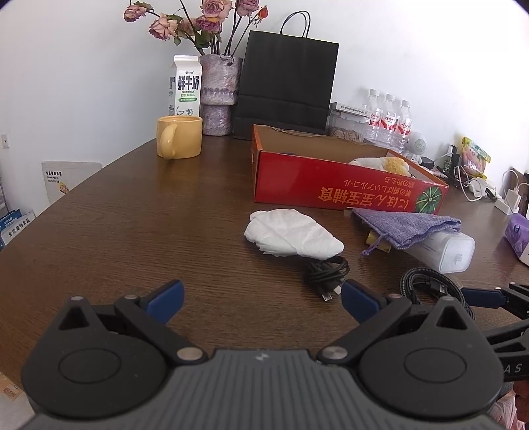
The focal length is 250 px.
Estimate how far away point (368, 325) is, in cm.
7.1
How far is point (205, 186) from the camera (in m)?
0.360
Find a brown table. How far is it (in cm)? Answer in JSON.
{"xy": [132, 231], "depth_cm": 24.0}
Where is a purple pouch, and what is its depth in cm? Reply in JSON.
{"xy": [407, 226], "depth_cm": 24.1}
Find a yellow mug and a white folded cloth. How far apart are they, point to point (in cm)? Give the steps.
Yellow mug: pixel (179, 137), depth ≈ 43.4 cm
White folded cloth: pixel (291, 236), depth ≈ 23.4 cm
Difference in the image plane ≈ 25.6 cm
Depth difference = 43.4 − 23.4 = 20.0 cm
Total distance = √(difference in the image plane² + depth difference²) = √(25.6² + 20.0²) = 32.5 cm
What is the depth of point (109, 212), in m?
0.265
